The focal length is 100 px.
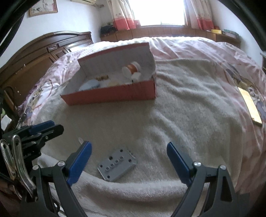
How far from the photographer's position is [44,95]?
422 millimetres

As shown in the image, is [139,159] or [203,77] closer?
[139,159]

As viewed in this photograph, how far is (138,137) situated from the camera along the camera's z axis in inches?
7.06

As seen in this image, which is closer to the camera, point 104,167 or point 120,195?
point 120,195

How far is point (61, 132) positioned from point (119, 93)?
144 millimetres

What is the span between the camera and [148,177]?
13.4 cm

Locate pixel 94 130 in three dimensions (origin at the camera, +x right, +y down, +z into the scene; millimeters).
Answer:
(-74, 36, 211)

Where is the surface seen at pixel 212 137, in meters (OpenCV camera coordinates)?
(0.148, 0.041, 0.132)

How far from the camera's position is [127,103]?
0.236 metres

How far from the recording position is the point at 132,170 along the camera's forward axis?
5.78 inches

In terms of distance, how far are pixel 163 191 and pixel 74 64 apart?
0.842 metres

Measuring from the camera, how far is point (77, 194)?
4.49 inches

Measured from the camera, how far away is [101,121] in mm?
223

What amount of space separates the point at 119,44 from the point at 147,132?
2.054 ft

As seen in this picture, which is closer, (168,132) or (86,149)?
(86,149)

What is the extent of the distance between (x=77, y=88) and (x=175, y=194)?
1.334 feet

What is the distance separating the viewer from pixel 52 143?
0.218m
